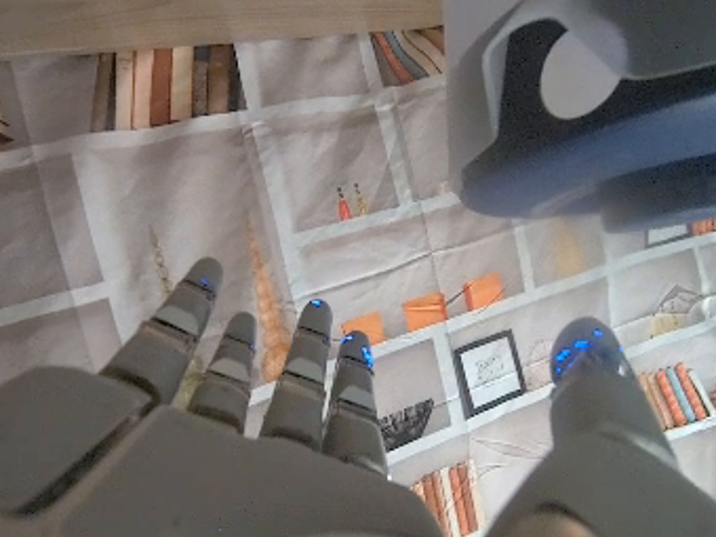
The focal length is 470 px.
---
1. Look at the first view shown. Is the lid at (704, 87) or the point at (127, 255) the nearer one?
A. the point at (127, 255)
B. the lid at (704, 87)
B.
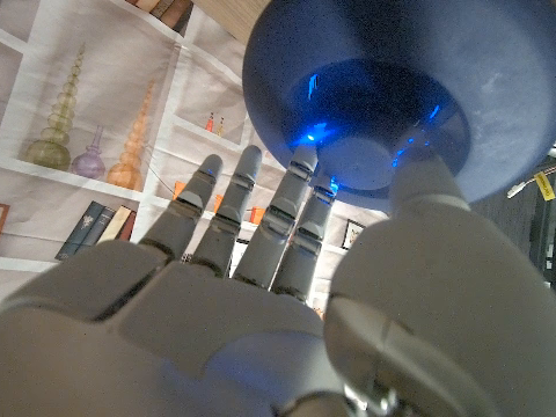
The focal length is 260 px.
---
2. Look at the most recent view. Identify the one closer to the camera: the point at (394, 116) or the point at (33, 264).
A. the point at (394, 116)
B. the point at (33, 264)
A.
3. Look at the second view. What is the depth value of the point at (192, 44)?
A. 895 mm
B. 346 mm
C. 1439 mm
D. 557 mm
D.
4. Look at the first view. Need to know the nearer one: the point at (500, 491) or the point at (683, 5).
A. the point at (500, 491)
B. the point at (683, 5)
B.
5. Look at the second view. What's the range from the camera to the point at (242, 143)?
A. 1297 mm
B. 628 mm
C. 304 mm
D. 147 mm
B.
